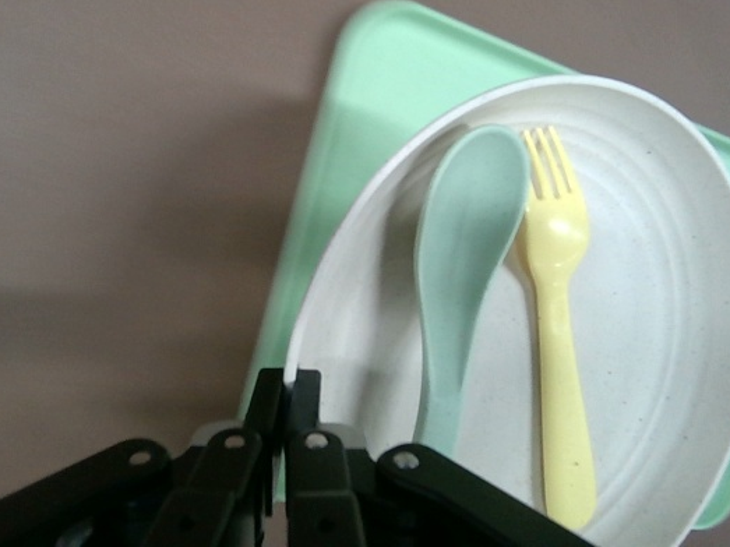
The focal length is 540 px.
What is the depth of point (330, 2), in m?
0.267
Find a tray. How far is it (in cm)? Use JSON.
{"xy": [409, 62], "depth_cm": 27.9}
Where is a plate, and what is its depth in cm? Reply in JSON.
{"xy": [663, 292], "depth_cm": 21.6}
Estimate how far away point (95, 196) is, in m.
0.242
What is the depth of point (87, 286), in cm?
24.4
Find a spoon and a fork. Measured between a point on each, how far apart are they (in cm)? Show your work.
Spoon: pixel (475, 204), depth: about 16.8 cm
Fork: pixel (556, 222), depth: about 18.8 cm
Gap across the image: about 3.4 cm
Depth gap = 18.8 - 16.8 = 2.0 cm
Distance = sqrt(gap across the image^2 + depth gap^2) = sqrt(3.4^2 + 2.0^2) = 3.9 cm
